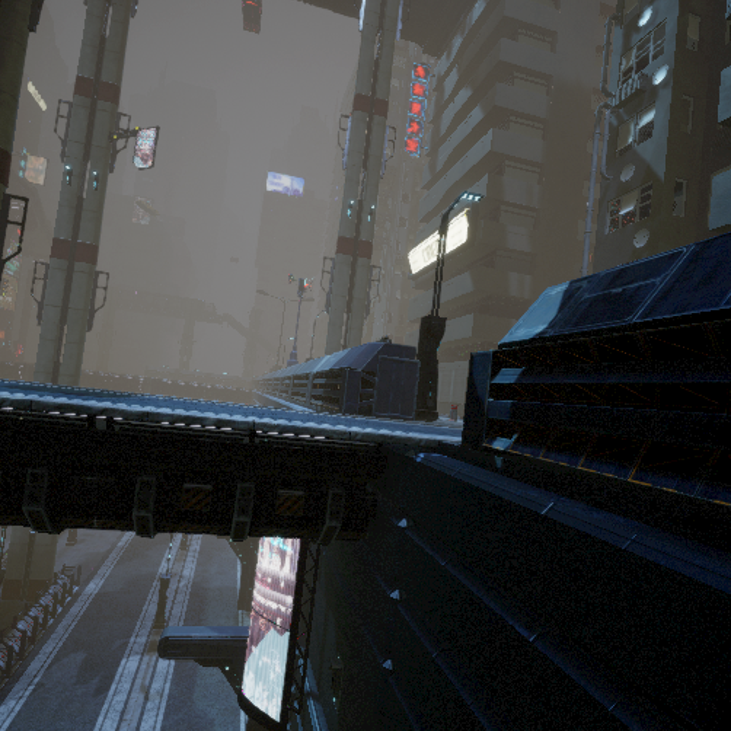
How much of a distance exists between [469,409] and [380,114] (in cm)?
2874

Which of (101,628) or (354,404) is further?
(101,628)

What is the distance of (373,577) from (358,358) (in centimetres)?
656

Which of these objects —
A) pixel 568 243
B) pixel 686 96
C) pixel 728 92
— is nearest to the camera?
pixel 728 92

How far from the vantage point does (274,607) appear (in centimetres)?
1654

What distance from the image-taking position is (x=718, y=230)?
43.6 ft

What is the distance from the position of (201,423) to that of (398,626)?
3.56 m

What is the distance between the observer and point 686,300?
340 cm

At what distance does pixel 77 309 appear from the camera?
79.7 feet

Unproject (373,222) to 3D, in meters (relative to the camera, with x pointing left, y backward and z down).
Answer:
(-0.40, -29.12, -8.85)

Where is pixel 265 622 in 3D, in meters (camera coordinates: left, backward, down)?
(4.11, -18.57, 10.49)

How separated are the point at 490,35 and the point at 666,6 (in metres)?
18.0

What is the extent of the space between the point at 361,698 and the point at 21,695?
17.4m

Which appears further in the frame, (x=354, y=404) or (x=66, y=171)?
(x=66, y=171)

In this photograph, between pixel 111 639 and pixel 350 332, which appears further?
pixel 350 332

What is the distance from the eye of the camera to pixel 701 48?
688 inches

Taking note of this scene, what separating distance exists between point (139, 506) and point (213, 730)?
15.5 meters

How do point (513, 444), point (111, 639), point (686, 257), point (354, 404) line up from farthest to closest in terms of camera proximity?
point (111, 639) > point (354, 404) > point (513, 444) > point (686, 257)

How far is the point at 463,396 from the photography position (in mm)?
29468

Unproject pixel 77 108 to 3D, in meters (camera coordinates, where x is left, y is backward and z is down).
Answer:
(15.67, -24.70, -13.93)

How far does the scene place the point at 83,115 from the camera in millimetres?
24768

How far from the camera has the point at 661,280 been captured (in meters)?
3.86

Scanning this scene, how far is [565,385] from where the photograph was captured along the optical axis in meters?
4.47
